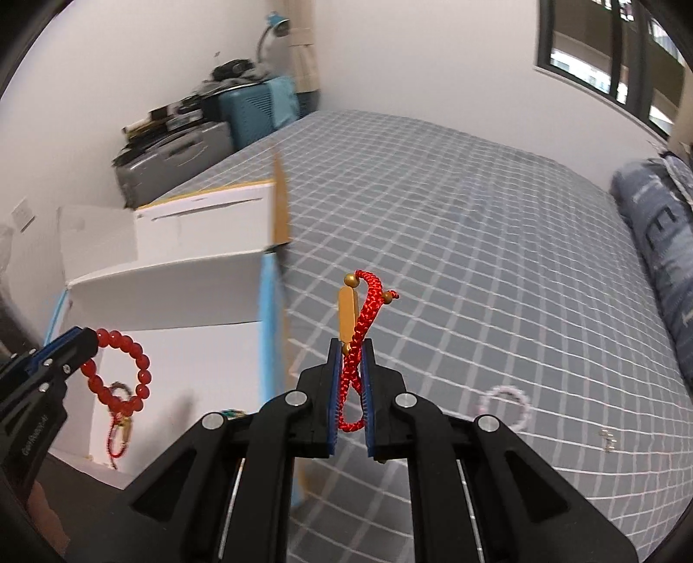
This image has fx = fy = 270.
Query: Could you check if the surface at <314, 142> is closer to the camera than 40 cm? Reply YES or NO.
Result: NO
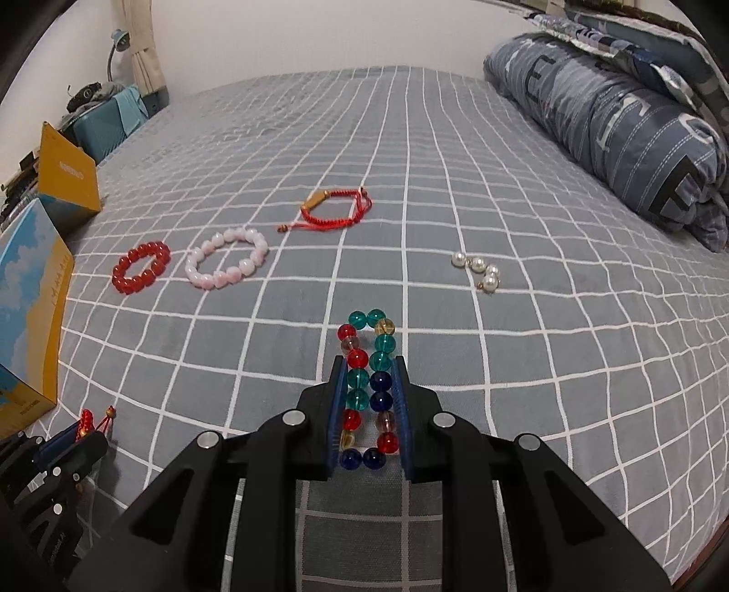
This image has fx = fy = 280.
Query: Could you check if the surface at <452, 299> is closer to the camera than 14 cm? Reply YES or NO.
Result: NO
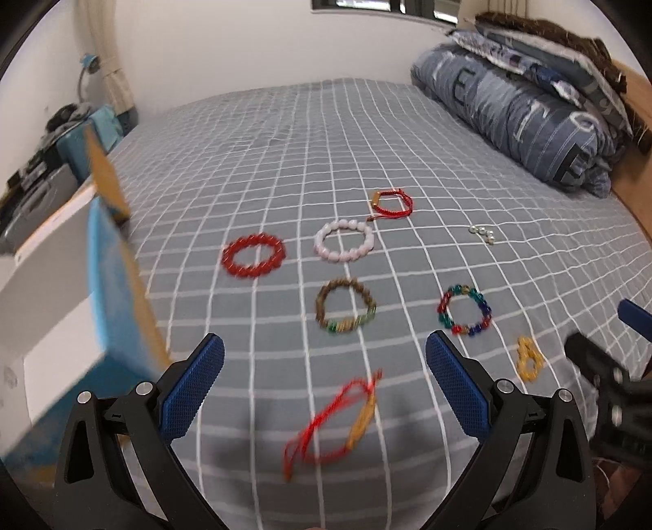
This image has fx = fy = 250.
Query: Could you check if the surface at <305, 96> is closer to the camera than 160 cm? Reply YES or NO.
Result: YES
